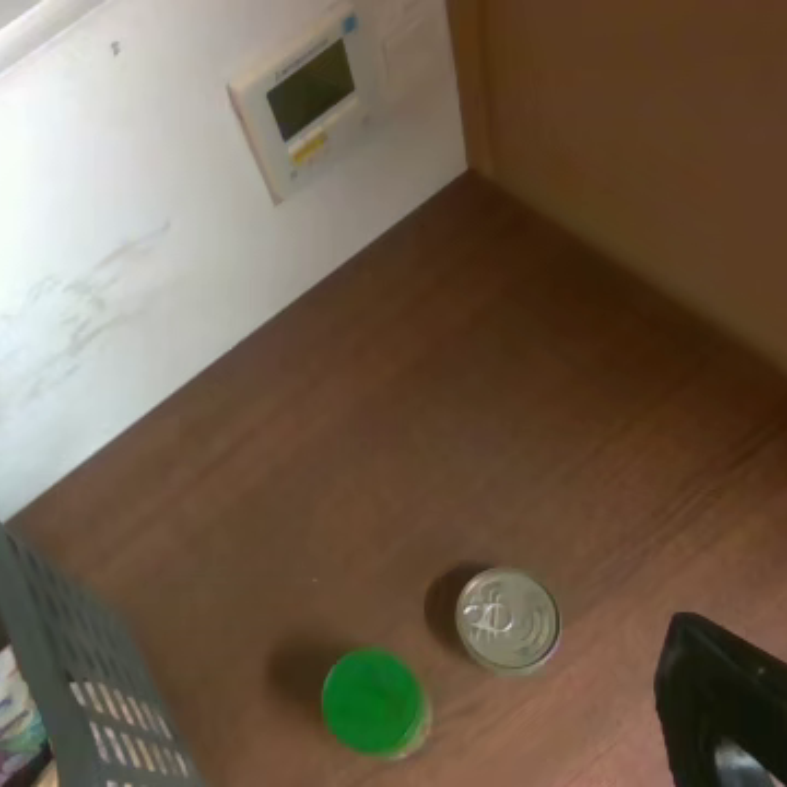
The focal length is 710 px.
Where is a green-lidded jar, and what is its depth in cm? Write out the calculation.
Location: (377, 709)
Endpoints: (322, 703), (429, 703)
Size in pixels = 429 - 322 = 107 px
True size: about 7.2 cm
Depth = focal length * true size / size in pixels = 710 * 7.2 / 107 = 47.8 cm
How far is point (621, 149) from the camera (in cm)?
59.1
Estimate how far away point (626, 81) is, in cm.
54.2
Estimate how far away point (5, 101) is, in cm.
47.2
